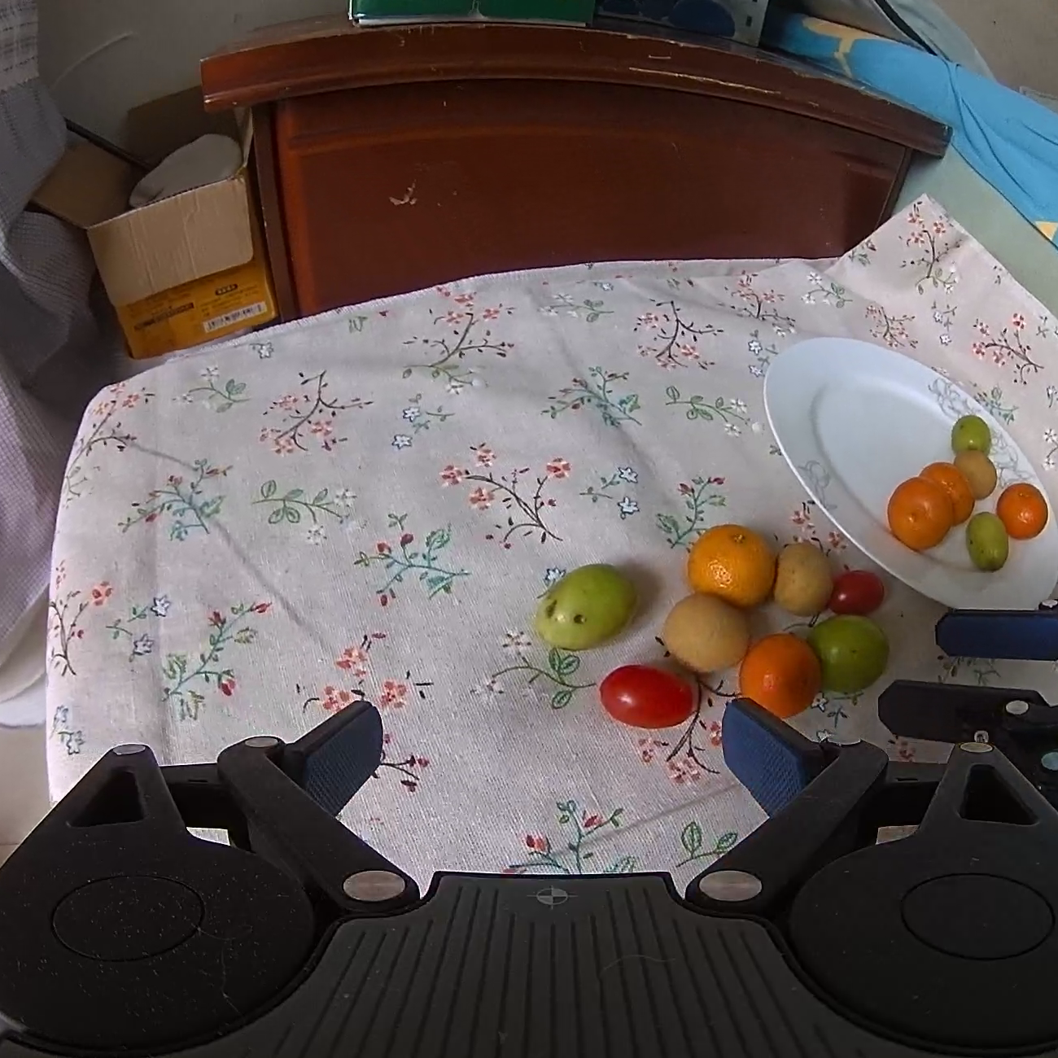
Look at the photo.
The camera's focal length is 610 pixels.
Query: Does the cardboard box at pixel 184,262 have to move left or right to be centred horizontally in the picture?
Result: right
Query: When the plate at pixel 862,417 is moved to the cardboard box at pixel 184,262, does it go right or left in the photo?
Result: left
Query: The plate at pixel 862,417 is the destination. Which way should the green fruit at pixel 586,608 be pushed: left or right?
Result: right
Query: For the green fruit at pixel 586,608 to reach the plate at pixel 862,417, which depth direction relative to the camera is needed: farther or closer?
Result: farther
